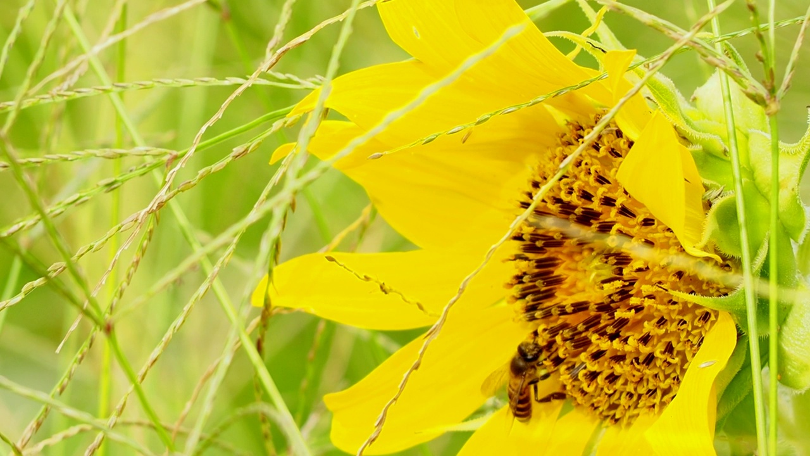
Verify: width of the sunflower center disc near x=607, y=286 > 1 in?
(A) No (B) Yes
B

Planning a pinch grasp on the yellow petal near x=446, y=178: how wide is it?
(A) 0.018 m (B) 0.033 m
A

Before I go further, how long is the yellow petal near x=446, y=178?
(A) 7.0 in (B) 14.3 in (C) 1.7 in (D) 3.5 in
C

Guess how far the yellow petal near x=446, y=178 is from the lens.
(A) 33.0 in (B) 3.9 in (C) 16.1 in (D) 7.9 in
D

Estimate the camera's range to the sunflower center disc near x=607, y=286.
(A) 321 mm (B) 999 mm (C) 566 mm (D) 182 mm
D

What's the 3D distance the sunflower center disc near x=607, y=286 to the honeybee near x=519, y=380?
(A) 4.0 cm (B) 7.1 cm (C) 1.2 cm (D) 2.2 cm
D

